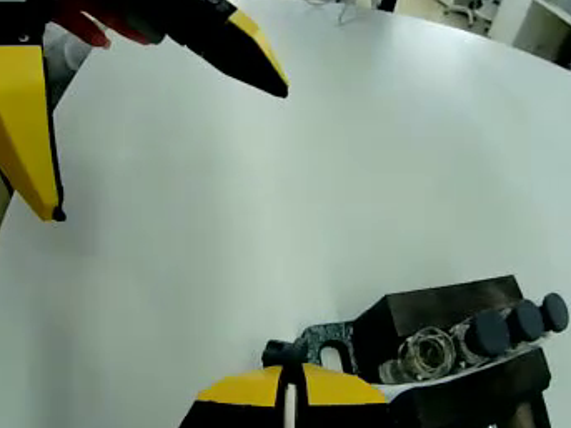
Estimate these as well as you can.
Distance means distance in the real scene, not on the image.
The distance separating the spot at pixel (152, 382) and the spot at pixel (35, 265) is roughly 9.6 centimetres.
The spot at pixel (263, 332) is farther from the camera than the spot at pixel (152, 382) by 2.5 centimetres.
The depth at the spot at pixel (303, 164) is 24.2 centimetres.
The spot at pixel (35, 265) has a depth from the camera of 16.2 centimetres.
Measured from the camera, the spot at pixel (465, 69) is 42.0 centimetres away.
